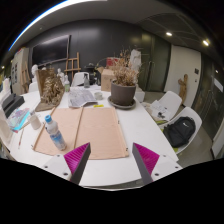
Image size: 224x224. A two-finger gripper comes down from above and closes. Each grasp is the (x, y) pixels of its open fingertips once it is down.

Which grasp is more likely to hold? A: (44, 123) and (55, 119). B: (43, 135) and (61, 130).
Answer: A

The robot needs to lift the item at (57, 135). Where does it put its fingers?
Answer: [[41, 124], [58, 118]]

